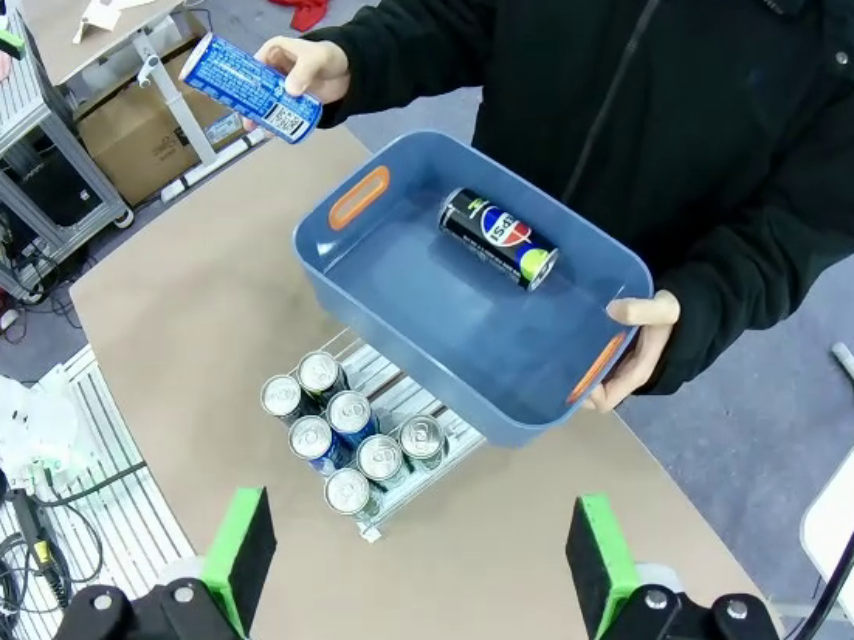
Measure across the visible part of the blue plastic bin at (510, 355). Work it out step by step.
Physical span ≈ 21.1 cm
Edge pixels: (398, 366), (539, 191)
Span in pixels = √((539 - 398)² + (366 - 191)²) = 225 px
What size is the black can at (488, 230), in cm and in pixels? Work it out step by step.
Physical span ≈ 12.3 cm
Edge pixels: (446, 202), (549, 272)
Span in pixels = √((549 - 446)² + (272 - 202)²) = 125 px
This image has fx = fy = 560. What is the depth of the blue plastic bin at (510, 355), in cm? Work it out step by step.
Distance from the camera = focal length · physical span / span in pixels = 560 · 21.1 / 225 = 52.5 cm
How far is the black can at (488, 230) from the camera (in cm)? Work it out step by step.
Distance from the camera = focal length · physical span / span in pixels = 560 · 12.3 / 125 = 55.1 cm
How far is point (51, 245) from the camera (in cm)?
177.6
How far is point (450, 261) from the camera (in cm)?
57.2
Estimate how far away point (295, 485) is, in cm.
75.6
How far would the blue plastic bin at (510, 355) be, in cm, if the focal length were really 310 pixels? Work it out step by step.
Distance from the camera = focal length · physical span / span in pixels = 310 · 21.1 / 225 = 29.1 cm
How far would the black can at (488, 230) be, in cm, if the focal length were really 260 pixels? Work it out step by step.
Distance from the camera = focal length · physical span / span in pixels = 260 · 12.3 / 125 = 25.6 cm
